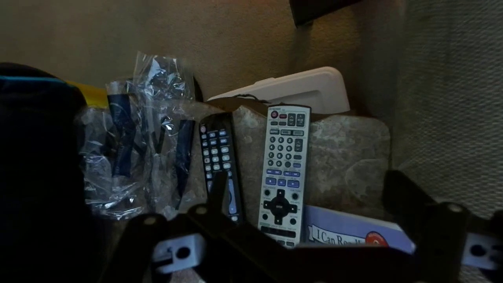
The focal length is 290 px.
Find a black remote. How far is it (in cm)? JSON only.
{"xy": [220, 165], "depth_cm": 34.9}
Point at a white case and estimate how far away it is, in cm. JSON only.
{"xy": [306, 88], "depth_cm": 74.1}
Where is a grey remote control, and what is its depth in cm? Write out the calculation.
Position in the image: (284, 168)
Opposite edges: (262, 173), (305, 176)
Span in the image = sqrt((305 - 262)**2 + (176 - 173)**2) = 43 px
Real span ~ 5.0 cm
Depth = focal length * real span / span in the image = 290 * 5.0 / 43 = 33.7 cm
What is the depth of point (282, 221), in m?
0.326
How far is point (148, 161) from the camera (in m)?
0.372
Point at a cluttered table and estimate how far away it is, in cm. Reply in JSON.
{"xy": [346, 161], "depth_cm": 32.4}
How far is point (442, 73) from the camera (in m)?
0.197
